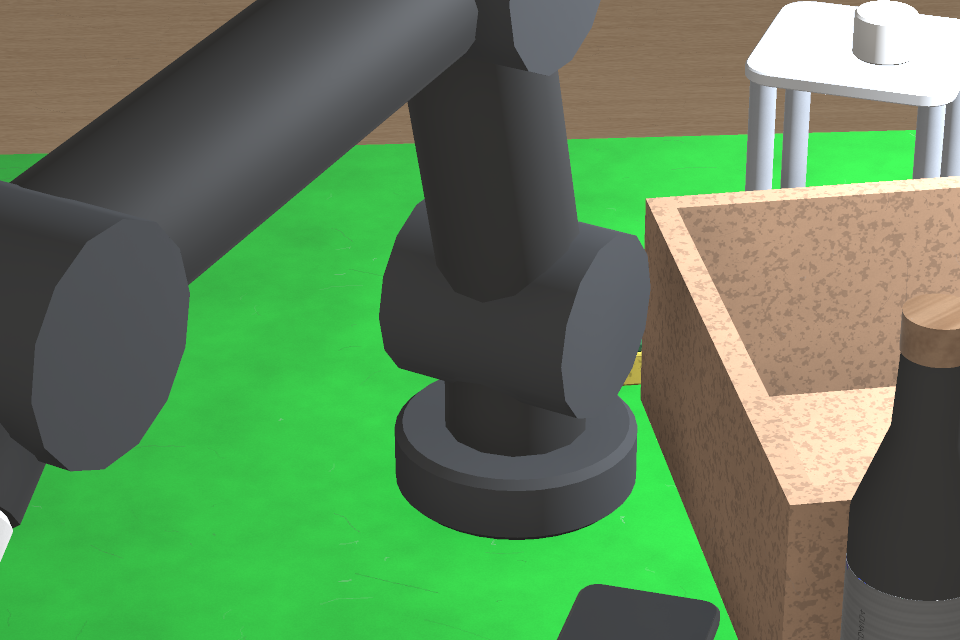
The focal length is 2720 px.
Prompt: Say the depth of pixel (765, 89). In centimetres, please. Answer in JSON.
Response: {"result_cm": 155}

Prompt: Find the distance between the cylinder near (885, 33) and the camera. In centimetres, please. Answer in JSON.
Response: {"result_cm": 153}

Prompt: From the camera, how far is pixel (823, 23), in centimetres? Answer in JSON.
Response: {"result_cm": 160}

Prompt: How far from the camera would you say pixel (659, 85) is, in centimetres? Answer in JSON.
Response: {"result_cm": 361}

